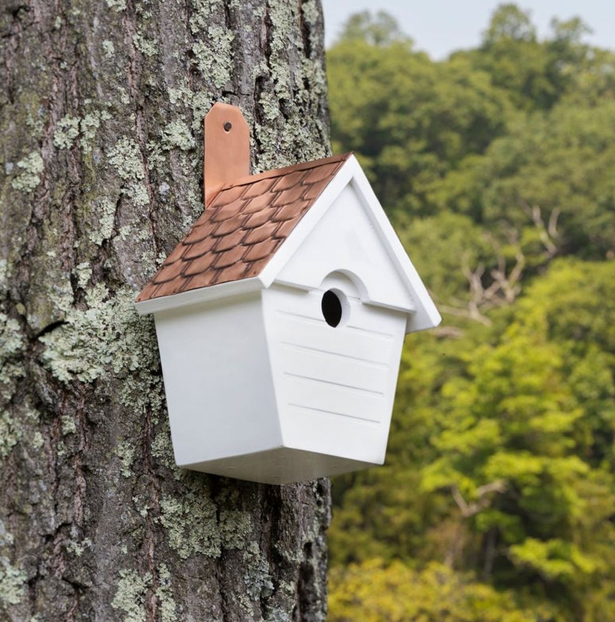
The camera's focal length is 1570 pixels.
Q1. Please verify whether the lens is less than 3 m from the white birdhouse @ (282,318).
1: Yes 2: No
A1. 1: Yes

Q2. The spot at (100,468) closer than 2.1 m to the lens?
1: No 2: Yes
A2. 2: Yes

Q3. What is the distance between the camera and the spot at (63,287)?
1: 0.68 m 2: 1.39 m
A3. 2: 1.39 m

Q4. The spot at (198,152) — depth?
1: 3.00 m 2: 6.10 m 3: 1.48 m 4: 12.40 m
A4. 3: 1.48 m

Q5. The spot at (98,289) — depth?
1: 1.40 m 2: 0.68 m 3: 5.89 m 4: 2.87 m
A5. 1: 1.40 m

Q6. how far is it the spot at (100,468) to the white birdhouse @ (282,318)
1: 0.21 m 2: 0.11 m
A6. 1: 0.21 m

